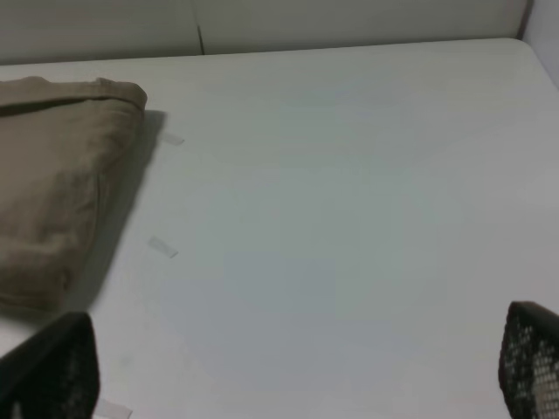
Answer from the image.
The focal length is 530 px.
Say which is nearer to the lens: point (11, 51) or point (210, 159). Tell me briefly. From the camera's viewpoint, the closer of point (11, 51) and point (210, 159) is point (210, 159).
closer to camera: point (438, 403) or point (147, 121)? Tell me briefly. Between point (147, 121) and point (438, 403), the nearer to the camera turns out to be point (438, 403).
At what distance from the camera does point (397, 249) appear? A rough figure will do. Tell me briefly. In this image, the depth of point (397, 249) is roughly 46 centimeters.
